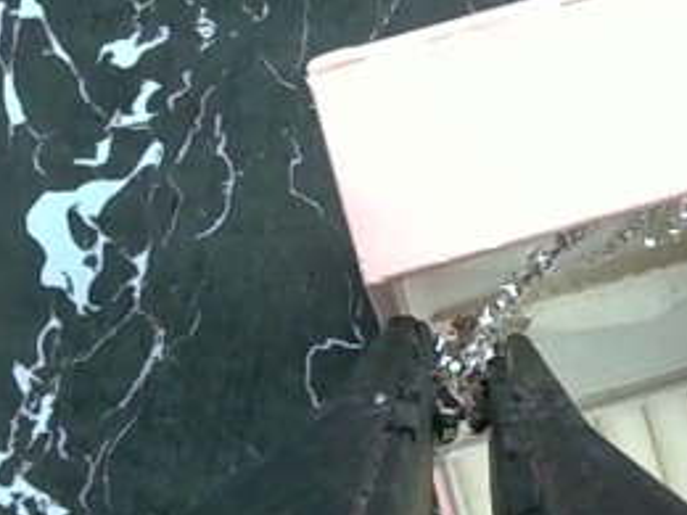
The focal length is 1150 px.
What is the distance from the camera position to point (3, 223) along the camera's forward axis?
0.374m

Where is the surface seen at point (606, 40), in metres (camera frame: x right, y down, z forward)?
(0.030, -0.025, 0.128)

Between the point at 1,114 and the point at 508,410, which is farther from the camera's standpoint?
the point at 1,114

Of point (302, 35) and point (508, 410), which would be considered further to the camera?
point (302, 35)

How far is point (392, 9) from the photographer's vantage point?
1.213 feet

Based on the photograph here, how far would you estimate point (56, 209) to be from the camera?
0.373 m

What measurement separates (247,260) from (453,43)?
0.802ft

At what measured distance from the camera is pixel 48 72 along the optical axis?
14.76 inches

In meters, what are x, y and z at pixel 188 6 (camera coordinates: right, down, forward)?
(-0.049, -0.081, 0.373)

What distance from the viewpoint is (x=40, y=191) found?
37.3 cm

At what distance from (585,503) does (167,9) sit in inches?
12.30

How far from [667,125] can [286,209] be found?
248 mm

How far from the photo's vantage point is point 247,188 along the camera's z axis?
37.0 cm

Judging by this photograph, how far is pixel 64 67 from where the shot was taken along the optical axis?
14.75 inches

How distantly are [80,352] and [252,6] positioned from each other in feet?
0.401

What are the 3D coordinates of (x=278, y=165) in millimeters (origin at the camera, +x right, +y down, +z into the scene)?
(-20, -30, 370)

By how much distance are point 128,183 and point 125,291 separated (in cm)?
3.4

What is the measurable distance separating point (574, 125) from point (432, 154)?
17 millimetres

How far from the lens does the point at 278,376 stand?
1.204 feet

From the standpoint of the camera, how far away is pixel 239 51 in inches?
14.64
